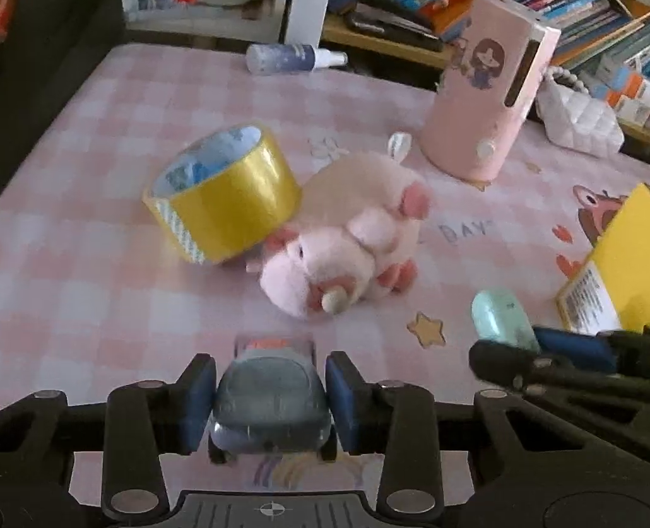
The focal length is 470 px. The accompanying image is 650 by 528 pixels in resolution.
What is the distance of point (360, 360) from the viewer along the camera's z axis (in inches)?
10.26

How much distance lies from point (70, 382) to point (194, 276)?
98 mm

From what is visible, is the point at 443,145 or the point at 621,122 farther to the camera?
the point at 621,122

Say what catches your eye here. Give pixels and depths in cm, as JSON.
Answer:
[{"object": "small blue spray bottle", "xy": [291, 57], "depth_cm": 47.1}, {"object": "pink-and-white checked cloth", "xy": [70, 256], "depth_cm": 25.7}, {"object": "pink plush animal", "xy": [346, 244], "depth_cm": 24.3}, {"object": "black keyboard", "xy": [40, 66], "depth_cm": 33.4}, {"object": "small grey-blue toy car", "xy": [269, 404], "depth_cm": 11.7}]

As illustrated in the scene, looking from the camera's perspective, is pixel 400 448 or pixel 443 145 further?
pixel 443 145

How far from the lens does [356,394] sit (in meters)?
0.106

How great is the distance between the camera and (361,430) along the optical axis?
0.320ft

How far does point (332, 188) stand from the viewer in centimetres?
25.8

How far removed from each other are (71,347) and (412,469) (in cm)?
20.7

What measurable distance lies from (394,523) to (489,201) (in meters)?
0.386

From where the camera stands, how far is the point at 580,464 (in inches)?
2.61

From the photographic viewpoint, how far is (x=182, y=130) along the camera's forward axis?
37.3 centimetres

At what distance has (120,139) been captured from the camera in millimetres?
347

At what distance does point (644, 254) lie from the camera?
24.9 cm

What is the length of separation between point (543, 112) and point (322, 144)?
1.133 ft

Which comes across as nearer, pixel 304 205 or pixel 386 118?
pixel 304 205

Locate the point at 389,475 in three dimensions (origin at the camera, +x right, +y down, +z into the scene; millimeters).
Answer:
(11, 33, 69)

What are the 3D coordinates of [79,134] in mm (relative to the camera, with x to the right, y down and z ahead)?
(-200, -107, 340)
